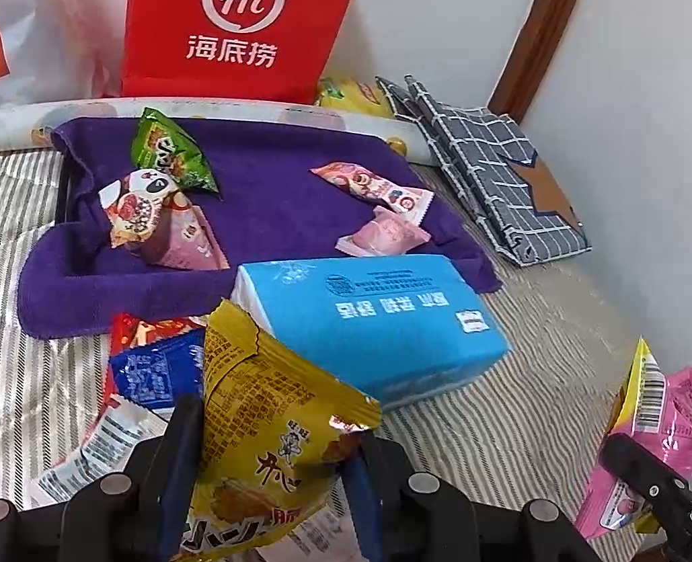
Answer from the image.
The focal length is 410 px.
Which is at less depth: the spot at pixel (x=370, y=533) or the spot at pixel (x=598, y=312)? The spot at pixel (x=370, y=533).
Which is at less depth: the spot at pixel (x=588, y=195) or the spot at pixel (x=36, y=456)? The spot at pixel (x=36, y=456).
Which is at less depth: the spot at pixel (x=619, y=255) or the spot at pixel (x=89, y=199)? The spot at pixel (x=89, y=199).
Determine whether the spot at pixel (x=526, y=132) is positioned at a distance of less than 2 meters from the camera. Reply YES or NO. YES.
